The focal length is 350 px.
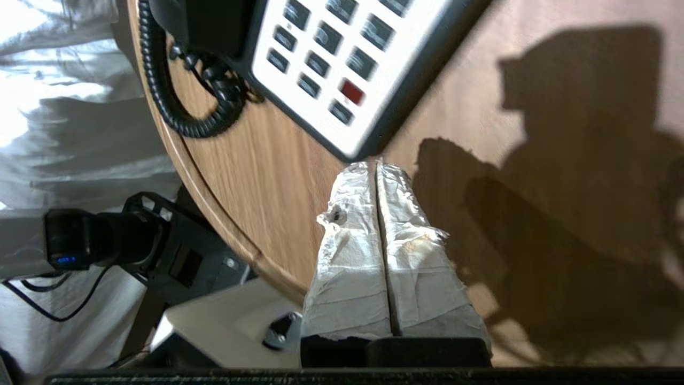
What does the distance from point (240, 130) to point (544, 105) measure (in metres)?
0.190

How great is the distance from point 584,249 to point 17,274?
1.855 ft

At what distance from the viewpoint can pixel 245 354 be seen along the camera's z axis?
29.5cm

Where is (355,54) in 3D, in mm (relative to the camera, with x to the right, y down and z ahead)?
(5, -61, 152)

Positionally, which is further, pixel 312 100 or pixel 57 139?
pixel 57 139

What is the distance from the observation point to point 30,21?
0.350 meters

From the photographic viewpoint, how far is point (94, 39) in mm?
406

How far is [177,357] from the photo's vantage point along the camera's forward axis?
27.6 cm

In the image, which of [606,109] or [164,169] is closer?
[606,109]

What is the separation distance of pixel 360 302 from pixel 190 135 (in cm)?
22.8

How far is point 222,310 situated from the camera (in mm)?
345

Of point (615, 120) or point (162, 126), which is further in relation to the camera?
point (162, 126)

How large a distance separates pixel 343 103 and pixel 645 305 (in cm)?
17.3

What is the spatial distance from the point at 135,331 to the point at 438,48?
1.367 m

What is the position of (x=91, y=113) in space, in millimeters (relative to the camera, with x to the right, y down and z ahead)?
(-370, -118, 498)

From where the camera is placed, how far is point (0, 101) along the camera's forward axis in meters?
0.443

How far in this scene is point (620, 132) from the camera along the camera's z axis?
14.6 cm

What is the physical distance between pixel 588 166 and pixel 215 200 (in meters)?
0.256

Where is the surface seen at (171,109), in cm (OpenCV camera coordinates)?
(-13.4, -6.6, 26.6)

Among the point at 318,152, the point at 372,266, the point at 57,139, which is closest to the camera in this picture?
the point at 372,266

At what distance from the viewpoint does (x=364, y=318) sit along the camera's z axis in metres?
0.074

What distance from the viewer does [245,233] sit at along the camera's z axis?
285 millimetres

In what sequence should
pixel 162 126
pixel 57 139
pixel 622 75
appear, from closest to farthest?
pixel 622 75
pixel 162 126
pixel 57 139
